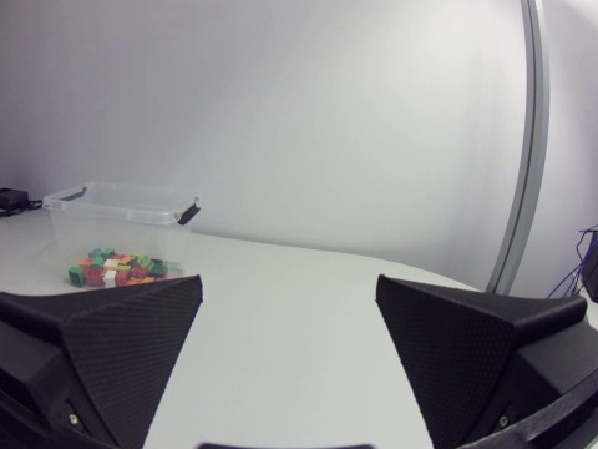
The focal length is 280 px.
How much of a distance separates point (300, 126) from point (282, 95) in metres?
0.099

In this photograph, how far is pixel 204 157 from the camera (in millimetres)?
751

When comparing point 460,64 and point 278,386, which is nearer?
point 278,386

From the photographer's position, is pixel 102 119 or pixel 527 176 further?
pixel 102 119

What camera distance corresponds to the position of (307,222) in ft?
2.639

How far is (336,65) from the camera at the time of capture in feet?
2.199

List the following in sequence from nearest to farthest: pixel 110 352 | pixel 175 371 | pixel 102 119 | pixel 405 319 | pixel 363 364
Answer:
pixel 110 352
pixel 405 319
pixel 175 371
pixel 363 364
pixel 102 119

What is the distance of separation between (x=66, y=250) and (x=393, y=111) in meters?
0.837

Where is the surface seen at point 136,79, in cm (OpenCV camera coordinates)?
(-49.4, -43.6, 67.5)

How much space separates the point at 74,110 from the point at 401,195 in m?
1.125

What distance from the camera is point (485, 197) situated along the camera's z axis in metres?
0.771

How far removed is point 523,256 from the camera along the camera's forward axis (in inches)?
32.08

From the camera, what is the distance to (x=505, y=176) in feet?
2.451

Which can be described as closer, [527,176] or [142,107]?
[527,176]

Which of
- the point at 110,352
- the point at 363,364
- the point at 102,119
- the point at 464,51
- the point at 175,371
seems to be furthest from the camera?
the point at 102,119

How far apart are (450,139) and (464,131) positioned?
0.186 ft

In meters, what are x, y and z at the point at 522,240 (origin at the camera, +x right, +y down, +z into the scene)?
(0.557, 0.047, 0.544)

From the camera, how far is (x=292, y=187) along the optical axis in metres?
0.775

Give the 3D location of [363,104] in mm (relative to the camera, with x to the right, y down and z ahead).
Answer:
(174, -322, 701)

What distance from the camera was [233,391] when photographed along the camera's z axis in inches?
11.97

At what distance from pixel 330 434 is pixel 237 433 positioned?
0.103 meters

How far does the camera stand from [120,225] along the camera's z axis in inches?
14.96

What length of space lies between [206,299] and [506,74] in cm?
106.7
